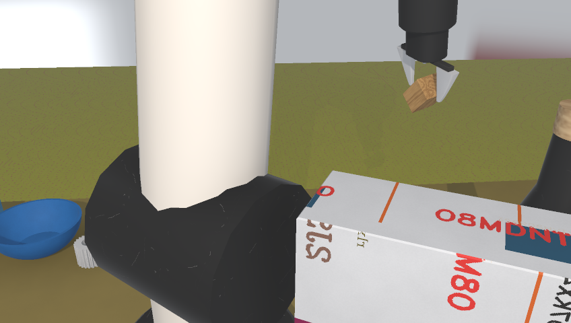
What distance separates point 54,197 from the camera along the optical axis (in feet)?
7.991

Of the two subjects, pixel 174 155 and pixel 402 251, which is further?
pixel 174 155

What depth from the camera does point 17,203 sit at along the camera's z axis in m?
0.625

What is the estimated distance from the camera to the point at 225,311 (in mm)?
273

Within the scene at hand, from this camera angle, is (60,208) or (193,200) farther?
(60,208)

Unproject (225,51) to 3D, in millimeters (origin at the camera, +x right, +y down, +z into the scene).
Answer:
(-31, -57, 251)

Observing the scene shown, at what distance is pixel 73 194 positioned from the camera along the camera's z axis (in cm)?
246.1

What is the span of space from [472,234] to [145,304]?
0.333m

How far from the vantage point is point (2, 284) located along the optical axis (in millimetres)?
481

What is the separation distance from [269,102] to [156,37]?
2.91 inches

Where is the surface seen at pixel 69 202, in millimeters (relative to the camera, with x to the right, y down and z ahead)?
(-251, 48, 559)

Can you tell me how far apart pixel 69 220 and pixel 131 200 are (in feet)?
1.008

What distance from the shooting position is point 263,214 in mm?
278

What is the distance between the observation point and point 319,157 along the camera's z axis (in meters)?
2.878

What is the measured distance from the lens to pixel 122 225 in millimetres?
295

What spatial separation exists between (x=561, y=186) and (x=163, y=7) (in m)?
0.246

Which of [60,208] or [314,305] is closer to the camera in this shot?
[314,305]
